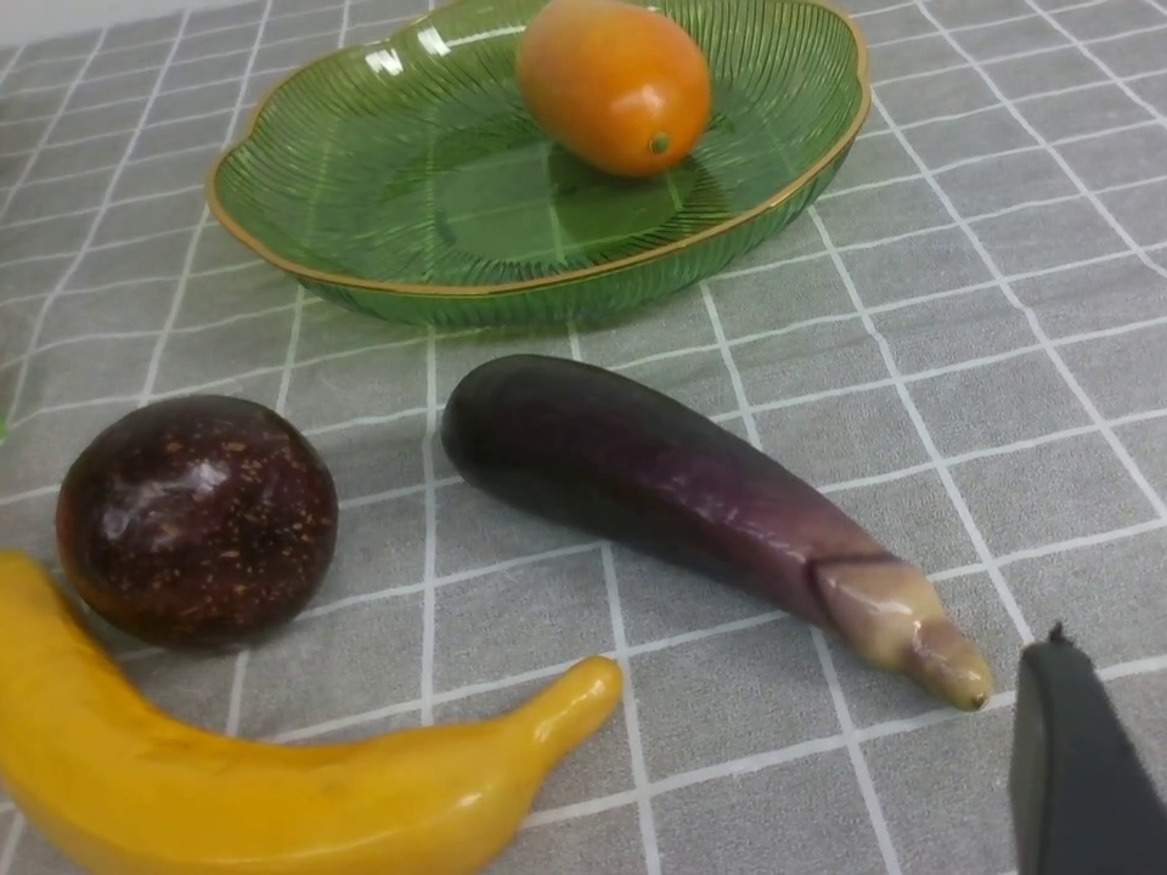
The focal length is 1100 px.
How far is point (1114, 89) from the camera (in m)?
0.45
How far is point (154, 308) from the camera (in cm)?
41.7
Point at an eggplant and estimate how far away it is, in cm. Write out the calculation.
Location: (571, 441)
Opposite edges: (706, 576), (762, 454)
Span in pixels = sqrt((762 - 706)^2 + (576 - 454)^2) = 134 px
Actual span: about 3.3 cm
Depth = focal length * actual span / span in pixels = 1100 * 3.3 / 134 = 27.1 cm
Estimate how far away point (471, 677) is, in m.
0.27
